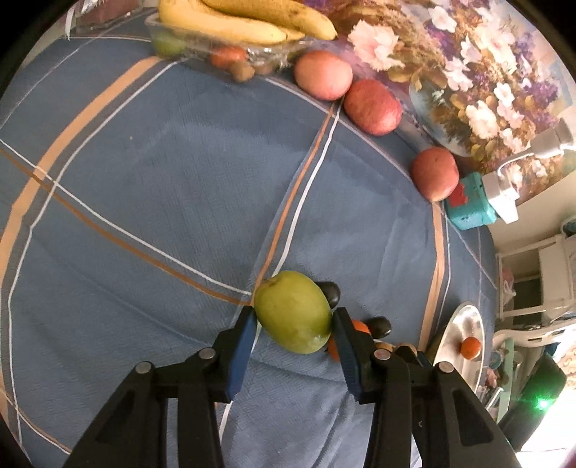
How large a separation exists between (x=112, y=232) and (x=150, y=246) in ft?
0.102

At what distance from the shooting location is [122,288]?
10.8cm

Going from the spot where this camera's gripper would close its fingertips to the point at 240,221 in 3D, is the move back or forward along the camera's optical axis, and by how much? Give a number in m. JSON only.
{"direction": "forward", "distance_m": 0.021}

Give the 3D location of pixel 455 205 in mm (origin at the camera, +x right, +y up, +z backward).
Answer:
(276, 79, -291)

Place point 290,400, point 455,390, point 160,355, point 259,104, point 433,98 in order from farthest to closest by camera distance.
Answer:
point 433,98 > point 259,104 > point 290,400 > point 160,355 > point 455,390

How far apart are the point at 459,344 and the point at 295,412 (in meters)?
0.299

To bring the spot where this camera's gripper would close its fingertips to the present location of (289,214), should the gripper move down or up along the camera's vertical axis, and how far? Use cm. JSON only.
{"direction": "up", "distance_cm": 6.5}

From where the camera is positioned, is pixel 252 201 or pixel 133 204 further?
pixel 252 201

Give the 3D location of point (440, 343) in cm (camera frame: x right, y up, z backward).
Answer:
(16.2, -9.8, -18.6)

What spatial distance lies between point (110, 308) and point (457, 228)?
469mm

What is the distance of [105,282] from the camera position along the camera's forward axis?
0.338 feet

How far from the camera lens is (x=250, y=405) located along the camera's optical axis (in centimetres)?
12.6

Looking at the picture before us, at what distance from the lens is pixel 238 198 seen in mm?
154

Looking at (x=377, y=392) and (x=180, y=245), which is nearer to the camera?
(x=377, y=392)

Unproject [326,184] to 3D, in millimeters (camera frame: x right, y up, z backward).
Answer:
(32, 62, -191)

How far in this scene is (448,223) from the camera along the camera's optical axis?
29.4 centimetres

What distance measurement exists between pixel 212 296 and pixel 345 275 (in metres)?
0.107

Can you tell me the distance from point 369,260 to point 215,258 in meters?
0.134

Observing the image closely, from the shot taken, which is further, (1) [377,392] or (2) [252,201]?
(2) [252,201]

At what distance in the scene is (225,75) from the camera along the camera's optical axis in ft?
0.560

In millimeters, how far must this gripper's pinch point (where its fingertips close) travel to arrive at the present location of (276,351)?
38

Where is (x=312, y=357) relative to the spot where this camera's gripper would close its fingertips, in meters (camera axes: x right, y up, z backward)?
(0.016, -0.044, -0.023)

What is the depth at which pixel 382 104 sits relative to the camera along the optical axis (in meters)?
0.200

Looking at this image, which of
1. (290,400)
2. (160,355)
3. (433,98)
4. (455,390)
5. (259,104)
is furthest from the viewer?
(433,98)

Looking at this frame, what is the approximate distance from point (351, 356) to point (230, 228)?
0.112m

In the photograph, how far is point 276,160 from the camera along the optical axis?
174mm

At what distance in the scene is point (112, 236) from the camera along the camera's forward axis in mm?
110
